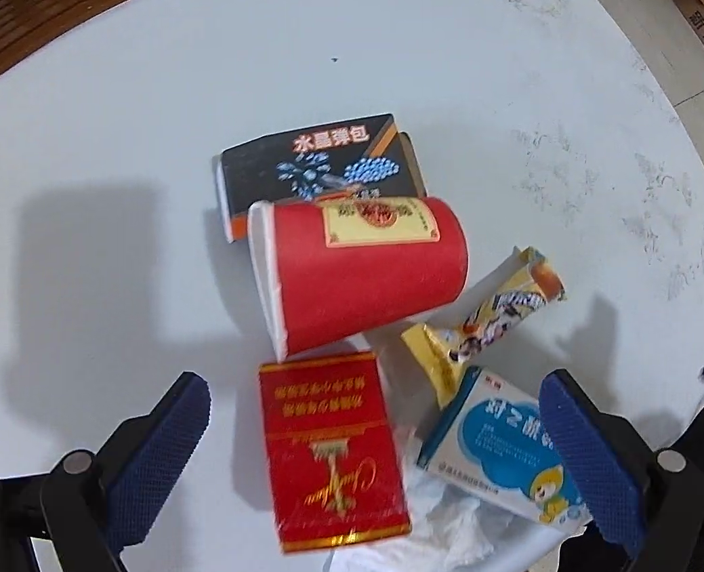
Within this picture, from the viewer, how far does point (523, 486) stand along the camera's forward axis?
188 mm

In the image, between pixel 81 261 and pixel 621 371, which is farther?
pixel 621 371

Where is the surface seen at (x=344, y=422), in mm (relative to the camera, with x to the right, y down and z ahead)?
(-4, 60, 175)

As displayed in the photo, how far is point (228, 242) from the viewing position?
0.212 meters

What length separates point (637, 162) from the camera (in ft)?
0.836

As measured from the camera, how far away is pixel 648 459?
0.211 feet

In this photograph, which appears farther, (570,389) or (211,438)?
(211,438)

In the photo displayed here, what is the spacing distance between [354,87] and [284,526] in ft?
0.781

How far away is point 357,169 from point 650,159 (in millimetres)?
246

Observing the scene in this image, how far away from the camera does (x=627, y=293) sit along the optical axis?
237 mm

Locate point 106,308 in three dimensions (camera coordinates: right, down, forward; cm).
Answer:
(-13.4, 1.4, 19.9)

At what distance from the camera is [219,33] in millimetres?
230

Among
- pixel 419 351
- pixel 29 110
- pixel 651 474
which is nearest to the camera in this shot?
pixel 651 474

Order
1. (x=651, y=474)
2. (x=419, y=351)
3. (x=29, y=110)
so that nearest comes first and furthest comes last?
1. (x=651, y=474)
2. (x=419, y=351)
3. (x=29, y=110)

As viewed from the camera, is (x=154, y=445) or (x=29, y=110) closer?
(x=154, y=445)

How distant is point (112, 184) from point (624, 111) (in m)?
0.372

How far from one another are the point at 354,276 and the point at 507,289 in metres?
0.097

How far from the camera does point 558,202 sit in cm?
23.9

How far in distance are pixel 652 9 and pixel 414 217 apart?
1813 mm

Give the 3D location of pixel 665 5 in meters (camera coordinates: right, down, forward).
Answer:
(1.340, -1.185, 1.086)

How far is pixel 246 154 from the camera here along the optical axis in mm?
196

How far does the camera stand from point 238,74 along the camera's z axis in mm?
227

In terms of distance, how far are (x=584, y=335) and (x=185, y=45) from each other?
0.318m
